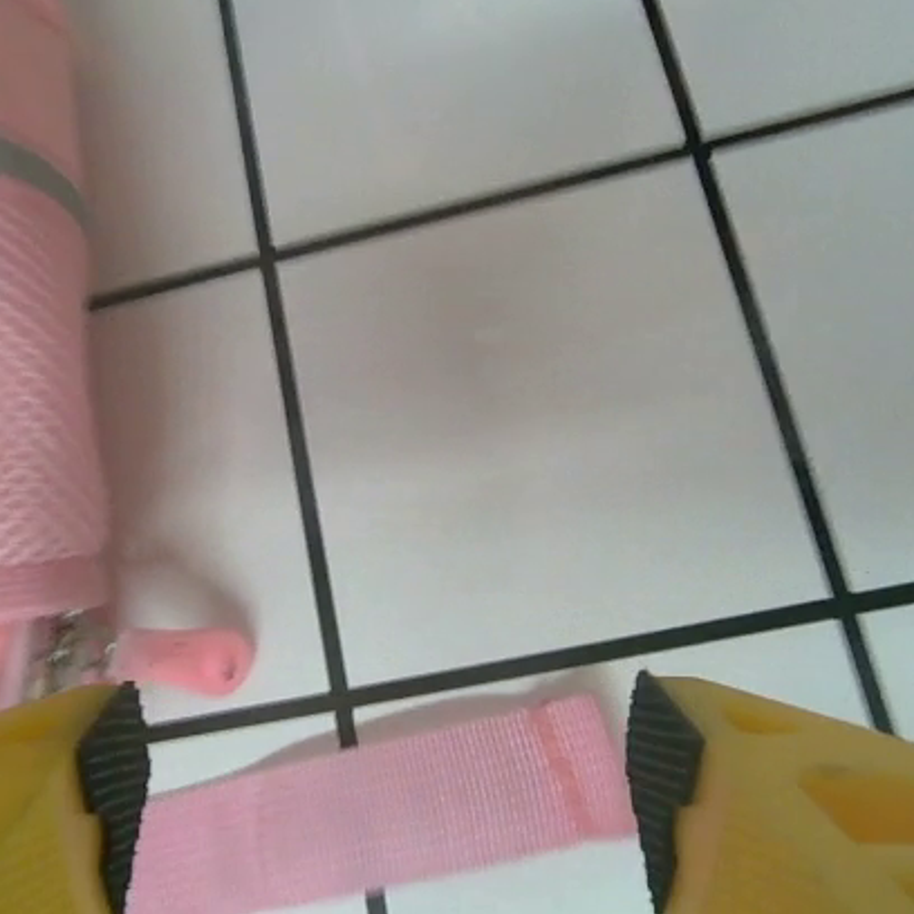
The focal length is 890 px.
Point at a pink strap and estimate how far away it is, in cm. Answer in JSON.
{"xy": [390, 809], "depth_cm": 17.3}
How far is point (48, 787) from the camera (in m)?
0.073
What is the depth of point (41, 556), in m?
0.160
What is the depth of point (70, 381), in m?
0.171
